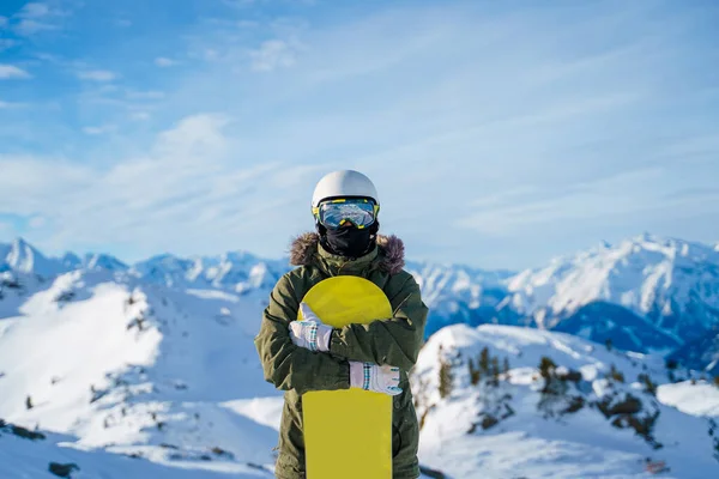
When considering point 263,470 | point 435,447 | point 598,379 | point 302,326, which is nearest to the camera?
point 302,326

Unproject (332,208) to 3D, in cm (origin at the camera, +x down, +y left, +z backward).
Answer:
(-30, 26, -562)

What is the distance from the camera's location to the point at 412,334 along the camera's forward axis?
5113 mm

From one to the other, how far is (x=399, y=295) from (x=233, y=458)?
19304 mm

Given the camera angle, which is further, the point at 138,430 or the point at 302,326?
the point at 138,430

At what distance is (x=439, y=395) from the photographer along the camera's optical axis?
68875 mm

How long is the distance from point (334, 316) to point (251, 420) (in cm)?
6091

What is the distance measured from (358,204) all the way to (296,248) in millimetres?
770

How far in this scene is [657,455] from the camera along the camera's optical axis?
41.4 m

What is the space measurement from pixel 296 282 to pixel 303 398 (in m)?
1.11

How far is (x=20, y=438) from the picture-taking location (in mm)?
16141

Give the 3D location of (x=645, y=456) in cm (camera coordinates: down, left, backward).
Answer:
(1512, -1986, -4016)

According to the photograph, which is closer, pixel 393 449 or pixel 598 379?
pixel 393 449

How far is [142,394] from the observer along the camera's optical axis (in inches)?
2534

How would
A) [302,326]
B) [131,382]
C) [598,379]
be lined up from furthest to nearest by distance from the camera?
1. [131,382]
2. [598,379]
3. [302,326]

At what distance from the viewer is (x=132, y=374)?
7481 cm

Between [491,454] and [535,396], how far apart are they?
53.1 ft

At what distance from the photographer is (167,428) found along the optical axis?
5072 cm

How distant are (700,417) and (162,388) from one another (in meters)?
60.6

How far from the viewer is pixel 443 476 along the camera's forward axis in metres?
27.3

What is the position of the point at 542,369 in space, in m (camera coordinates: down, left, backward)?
(13.12, -18.44, -58.31)

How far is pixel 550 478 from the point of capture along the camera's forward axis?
34.5 m
